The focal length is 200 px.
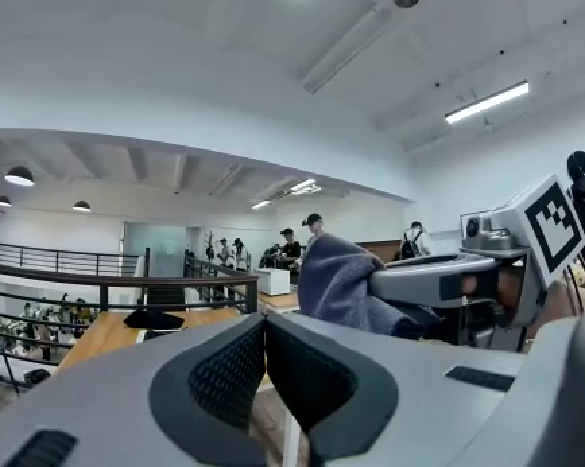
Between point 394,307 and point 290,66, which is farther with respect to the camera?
point 290,66

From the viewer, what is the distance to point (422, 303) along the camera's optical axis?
0.15 metres

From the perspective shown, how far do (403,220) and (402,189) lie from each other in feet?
2.79

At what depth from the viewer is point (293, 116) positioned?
7.413ft

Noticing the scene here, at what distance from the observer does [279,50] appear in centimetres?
189.7

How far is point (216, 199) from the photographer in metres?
5.65

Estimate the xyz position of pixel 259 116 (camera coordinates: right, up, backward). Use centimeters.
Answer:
(-33.6, 129.0, -199.4)

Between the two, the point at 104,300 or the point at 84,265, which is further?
the point at 84,265

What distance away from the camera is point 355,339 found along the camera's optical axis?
0.08 meters

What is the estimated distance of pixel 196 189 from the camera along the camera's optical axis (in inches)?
213.28

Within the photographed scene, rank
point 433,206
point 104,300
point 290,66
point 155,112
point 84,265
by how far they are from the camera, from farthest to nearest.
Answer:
point 84,265, point 433,206, point 290,66, point 155,112, point 104,300

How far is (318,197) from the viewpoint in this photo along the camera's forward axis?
18.706 feet

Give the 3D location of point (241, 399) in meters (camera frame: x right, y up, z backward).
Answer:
(-0.021, -0.079, -0.080)

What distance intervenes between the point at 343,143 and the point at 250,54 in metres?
1.72

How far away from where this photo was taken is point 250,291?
5.998 feet

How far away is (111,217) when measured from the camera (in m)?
4.50

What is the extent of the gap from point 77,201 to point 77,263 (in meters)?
1.81

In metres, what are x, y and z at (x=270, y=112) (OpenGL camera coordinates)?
(-0.224, 1.391, -2.082)

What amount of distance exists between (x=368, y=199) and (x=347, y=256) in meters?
4.97

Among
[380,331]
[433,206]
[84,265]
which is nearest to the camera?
[380,331]

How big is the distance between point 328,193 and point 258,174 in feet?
6.41

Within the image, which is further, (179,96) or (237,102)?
(237,102)

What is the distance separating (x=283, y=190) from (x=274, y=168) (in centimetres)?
313.9
